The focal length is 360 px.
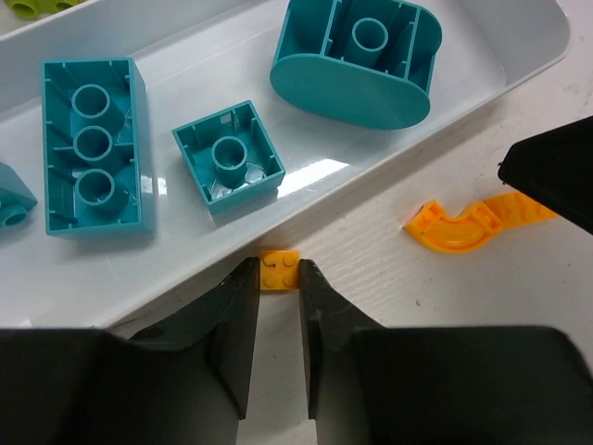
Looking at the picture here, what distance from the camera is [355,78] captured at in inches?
5.00

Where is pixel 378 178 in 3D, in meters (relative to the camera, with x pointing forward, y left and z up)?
(0.166, -0.037, 0.023)

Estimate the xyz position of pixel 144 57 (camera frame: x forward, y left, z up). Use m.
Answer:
(0.156, 0.067, 0.074)

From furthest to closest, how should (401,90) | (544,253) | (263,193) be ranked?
(544,253), (263,193), (401,90)

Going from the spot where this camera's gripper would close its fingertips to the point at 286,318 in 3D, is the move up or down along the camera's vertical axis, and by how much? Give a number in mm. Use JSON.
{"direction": "down", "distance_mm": 22}

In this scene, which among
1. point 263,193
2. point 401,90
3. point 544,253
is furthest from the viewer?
point 544,253

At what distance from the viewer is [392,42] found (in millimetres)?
135

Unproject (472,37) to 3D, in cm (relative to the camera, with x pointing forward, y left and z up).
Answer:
(18.0, -8.7, 9.6)

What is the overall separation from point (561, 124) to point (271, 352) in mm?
182

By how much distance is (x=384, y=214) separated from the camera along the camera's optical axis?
0.539 feet

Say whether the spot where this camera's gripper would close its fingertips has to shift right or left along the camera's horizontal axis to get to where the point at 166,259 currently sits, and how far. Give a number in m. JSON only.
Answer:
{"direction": "left", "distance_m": 0.048}

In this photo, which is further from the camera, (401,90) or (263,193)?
(263,193)

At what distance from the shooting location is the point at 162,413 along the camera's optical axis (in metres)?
0.05

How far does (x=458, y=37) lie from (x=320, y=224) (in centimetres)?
11.9

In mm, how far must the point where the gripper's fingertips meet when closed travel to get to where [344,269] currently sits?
27

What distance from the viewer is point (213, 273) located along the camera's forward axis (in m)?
0.15

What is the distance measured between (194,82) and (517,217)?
15.7 centimetres

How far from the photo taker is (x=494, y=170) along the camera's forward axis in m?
0.17

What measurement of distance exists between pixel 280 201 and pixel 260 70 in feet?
0.20

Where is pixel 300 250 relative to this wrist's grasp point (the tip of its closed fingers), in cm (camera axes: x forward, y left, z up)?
(0.8, -0.7, 0.6)

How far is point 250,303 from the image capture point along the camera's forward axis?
0.353 ft

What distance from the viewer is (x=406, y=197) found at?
167 mm

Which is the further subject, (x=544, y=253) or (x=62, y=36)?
(x=544, y=253)

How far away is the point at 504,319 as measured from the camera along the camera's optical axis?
0.17 m

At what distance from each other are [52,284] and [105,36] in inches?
3.87

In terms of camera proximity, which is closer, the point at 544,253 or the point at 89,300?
the point at 89,300

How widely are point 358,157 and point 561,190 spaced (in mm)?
82
